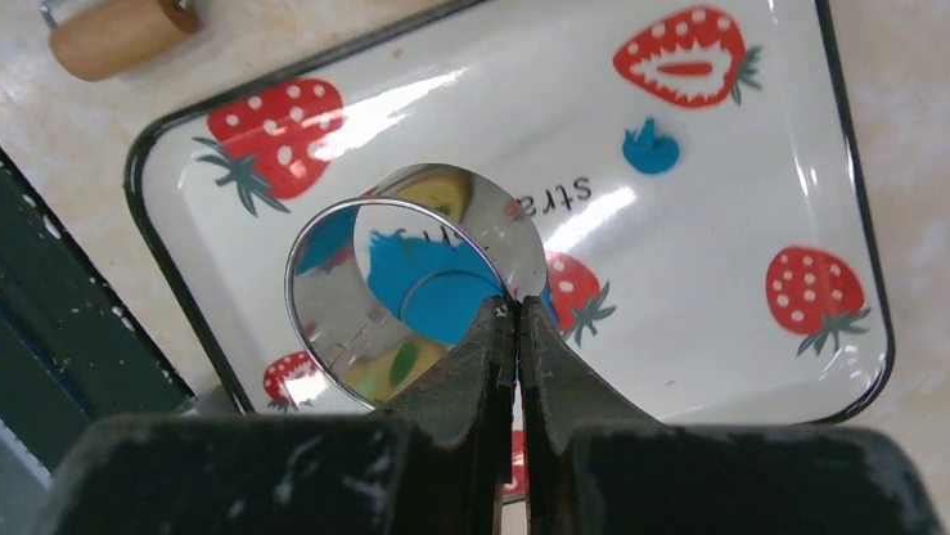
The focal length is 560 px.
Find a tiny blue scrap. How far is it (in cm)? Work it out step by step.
Pixel: (652, 149)
Opposite edges: (630, 130), (669, 169)
Size in the image = sqrt((669 - 630)^2 + (169 - 130)^2) = 55 px
Physical size ≈ 2.8 cm
Distance = focal length * physical size / size in the image = 560 * 2.8 / 55 = 28.5 cm
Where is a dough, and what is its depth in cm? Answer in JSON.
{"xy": [428, 279], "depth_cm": 29.7}
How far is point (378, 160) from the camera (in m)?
0.29
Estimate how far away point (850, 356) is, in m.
0.30
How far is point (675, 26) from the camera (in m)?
0.26
